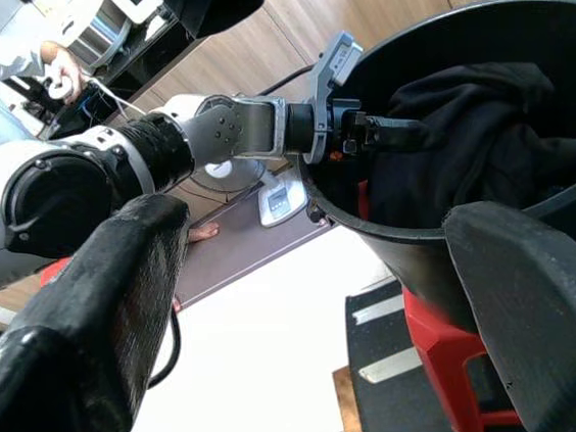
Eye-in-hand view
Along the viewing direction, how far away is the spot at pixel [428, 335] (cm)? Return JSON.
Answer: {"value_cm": 57}
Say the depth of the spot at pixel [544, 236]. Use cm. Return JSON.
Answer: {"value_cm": 7}
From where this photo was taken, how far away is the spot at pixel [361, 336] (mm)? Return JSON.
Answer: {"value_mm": 1015}
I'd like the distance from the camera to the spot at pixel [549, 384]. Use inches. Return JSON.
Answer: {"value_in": 3}
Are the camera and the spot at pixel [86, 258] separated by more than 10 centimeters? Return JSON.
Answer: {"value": false}
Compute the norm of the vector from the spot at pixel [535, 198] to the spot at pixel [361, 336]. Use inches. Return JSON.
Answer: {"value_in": 28}
